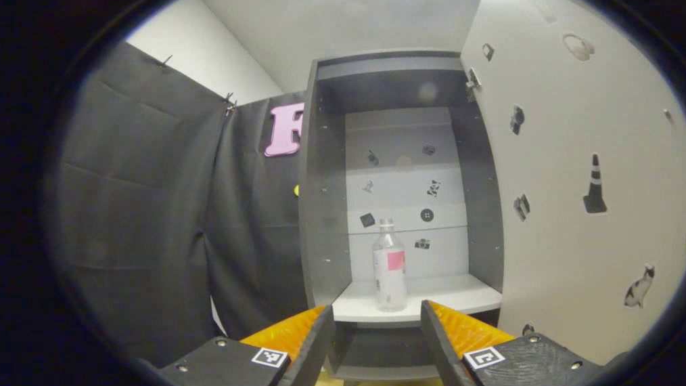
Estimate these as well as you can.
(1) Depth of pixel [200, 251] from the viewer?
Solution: 88.3 centimeters
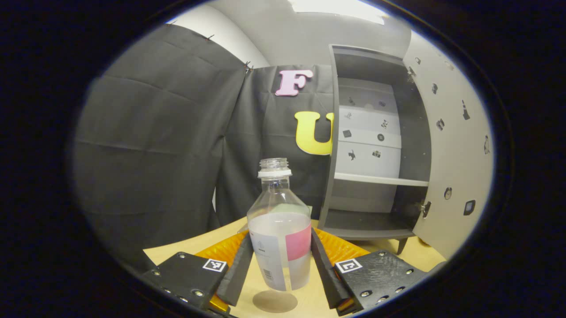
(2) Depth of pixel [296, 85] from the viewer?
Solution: 99.2 centimeters
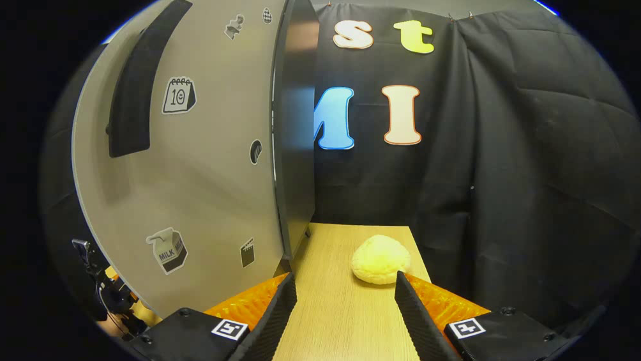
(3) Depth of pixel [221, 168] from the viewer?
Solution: 23.5 centimeters
